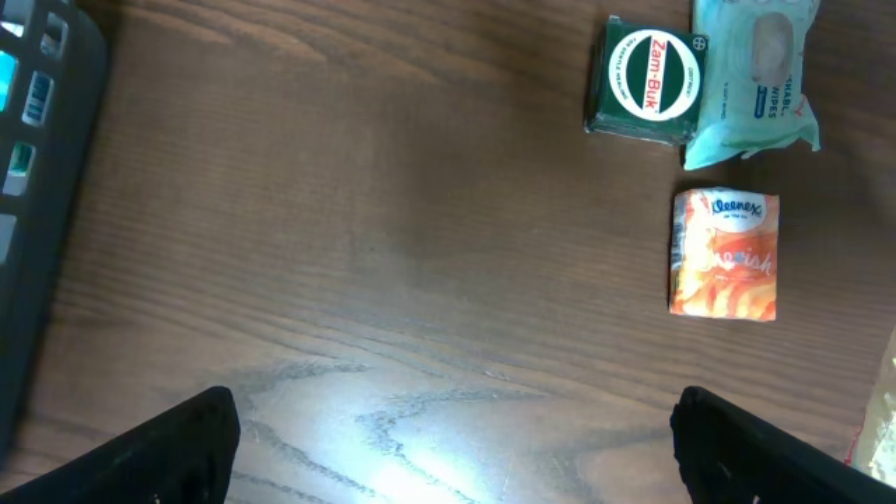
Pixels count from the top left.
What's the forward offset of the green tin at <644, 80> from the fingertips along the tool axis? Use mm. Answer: About 211 mm along the axis.
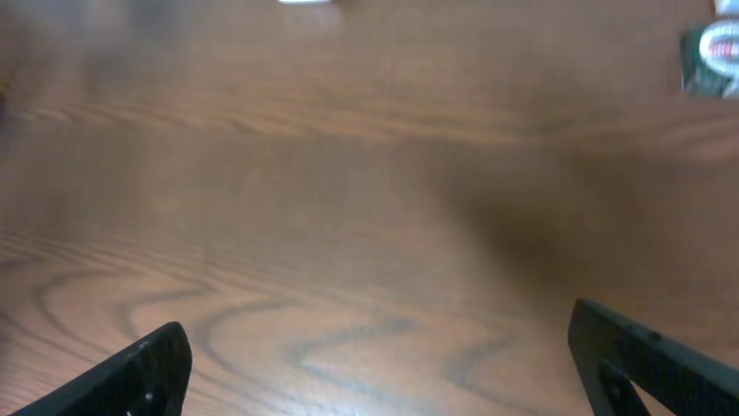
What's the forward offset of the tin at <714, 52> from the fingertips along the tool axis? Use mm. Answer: About 299 mm along the axis.
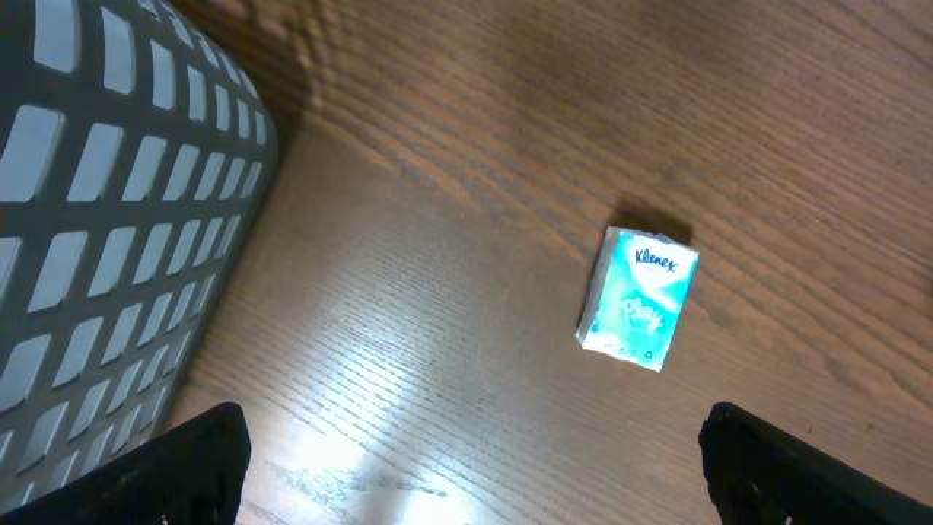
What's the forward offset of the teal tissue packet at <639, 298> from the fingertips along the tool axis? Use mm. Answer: About 167 mm along the axis.
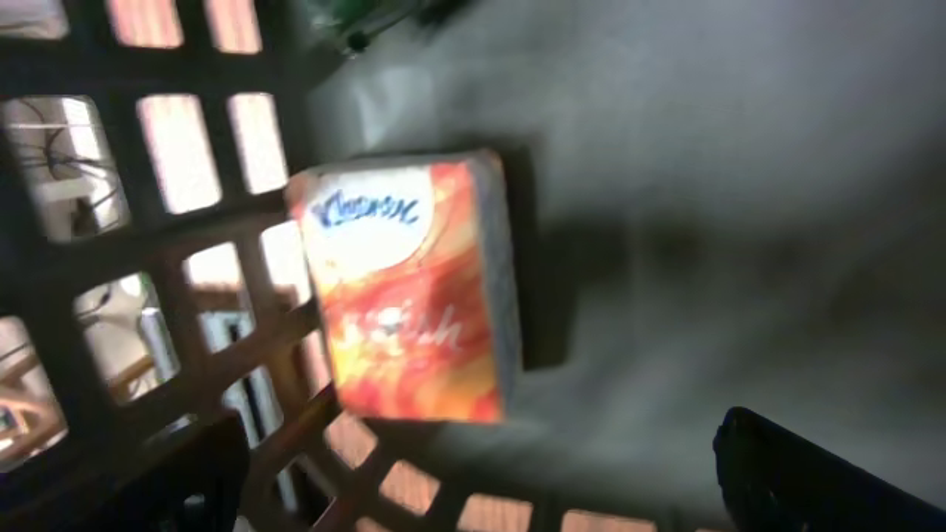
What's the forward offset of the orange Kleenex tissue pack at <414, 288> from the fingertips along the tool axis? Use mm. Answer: About 37 mm along the axis.
